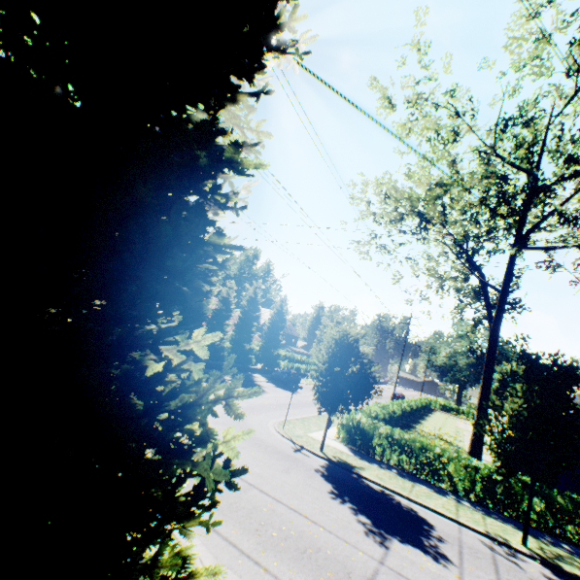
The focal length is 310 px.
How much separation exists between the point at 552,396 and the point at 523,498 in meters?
6.15

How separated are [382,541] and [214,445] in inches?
320

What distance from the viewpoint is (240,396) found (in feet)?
7.31

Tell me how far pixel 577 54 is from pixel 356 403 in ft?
57.8

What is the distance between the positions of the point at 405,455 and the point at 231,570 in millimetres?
12083

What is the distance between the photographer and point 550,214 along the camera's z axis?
16.0 metres

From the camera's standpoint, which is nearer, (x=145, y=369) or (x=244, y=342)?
(x=145, y=369)

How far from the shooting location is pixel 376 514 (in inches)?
403

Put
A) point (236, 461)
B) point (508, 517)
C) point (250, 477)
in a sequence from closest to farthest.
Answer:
point (250, 477), point (236, 461), point (508, 517)

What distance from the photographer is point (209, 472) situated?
225 cm

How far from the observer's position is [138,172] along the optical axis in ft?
6.58

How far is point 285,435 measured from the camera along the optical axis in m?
15.7

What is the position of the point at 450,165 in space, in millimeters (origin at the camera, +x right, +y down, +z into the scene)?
(9060, -7032, 17638)

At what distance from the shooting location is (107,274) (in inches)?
117

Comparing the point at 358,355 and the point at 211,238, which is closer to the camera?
the point at 211,238

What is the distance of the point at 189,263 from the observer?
2.90 m

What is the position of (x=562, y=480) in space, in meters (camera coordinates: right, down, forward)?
(17.11, 12.00, 19.42)

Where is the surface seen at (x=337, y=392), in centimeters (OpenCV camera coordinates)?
(227, 490, 1486)

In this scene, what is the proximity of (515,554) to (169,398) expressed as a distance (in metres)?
14.1

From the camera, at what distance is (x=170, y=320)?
134 ft

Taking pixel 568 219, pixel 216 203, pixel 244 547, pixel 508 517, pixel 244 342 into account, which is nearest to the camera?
pixel 216 203

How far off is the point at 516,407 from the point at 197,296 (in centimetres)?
1281

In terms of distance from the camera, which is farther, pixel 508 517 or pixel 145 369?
pixel 508 517
